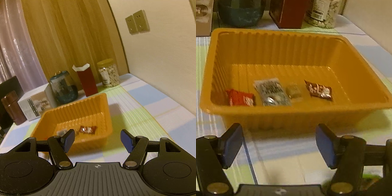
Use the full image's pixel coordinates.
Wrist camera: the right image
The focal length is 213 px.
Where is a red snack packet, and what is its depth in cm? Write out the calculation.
Position in the image: (241, 97)
Opposite edges: (227, 97), (254, 97)
Size in the image = 254 - 227 = 27 px
True size ≈ 4.0 cm
Depth = focal length · true size / size in the image = 213 · 4.0 / 27 = 31.6 cm
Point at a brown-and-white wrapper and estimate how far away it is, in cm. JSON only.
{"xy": [318, 89], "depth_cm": 35.8}
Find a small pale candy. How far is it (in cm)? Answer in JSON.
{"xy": [295, 92], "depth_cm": 34.7}
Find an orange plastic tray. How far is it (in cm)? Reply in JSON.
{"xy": [274, 44], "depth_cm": 40.0}
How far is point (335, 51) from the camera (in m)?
0.428
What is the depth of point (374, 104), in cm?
26.8
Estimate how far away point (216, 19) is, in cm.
54.0
